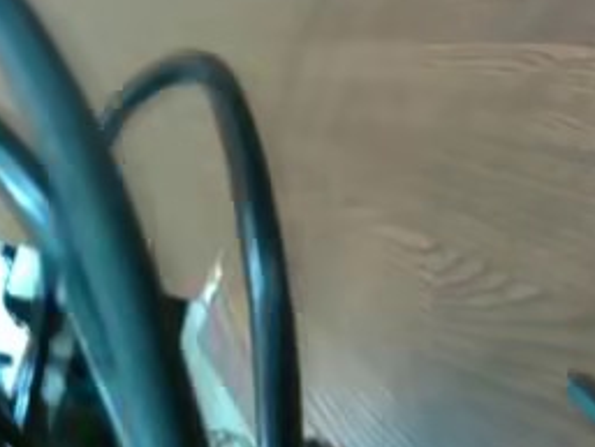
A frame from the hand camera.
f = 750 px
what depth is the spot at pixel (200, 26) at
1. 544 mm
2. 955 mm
2
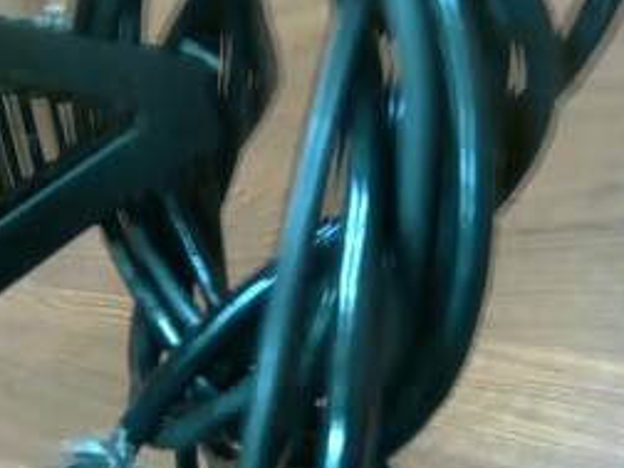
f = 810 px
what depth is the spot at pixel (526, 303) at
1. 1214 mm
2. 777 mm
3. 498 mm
3
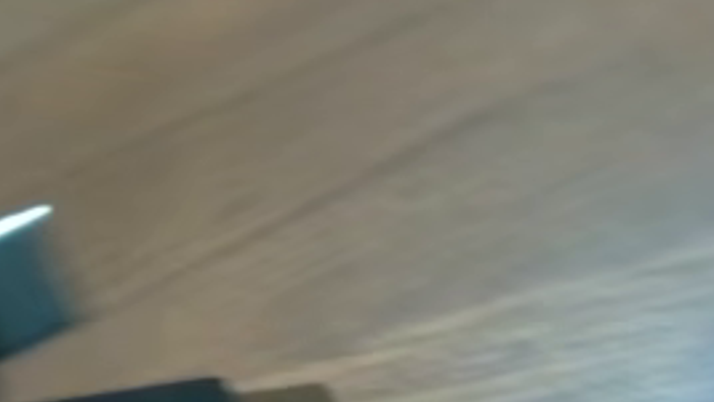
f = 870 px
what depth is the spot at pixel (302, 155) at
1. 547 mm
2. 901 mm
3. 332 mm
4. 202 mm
1
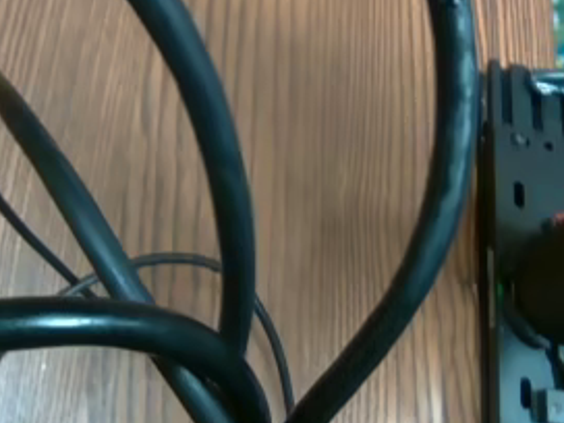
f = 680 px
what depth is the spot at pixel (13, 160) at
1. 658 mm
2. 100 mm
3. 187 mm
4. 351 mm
4
